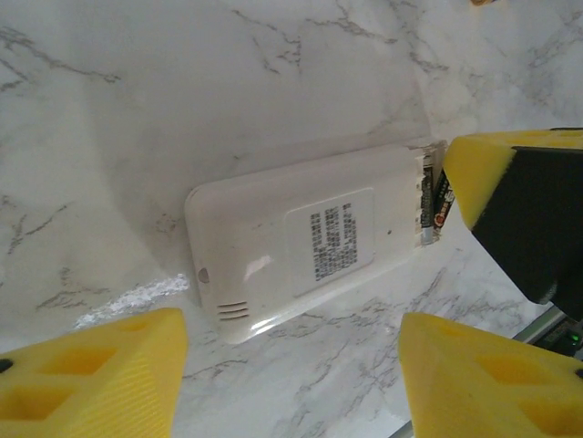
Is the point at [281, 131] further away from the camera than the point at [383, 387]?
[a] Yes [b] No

[b]

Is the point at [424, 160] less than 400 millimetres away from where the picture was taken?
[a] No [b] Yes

[b]

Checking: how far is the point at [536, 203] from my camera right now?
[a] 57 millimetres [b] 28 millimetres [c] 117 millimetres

[c]

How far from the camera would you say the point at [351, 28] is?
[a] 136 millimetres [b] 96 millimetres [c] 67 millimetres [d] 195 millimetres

[a]

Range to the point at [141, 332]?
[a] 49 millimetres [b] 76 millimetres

[b]

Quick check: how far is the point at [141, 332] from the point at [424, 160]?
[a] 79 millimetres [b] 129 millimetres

[b]

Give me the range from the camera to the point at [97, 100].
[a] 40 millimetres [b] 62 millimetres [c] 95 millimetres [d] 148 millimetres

[c]

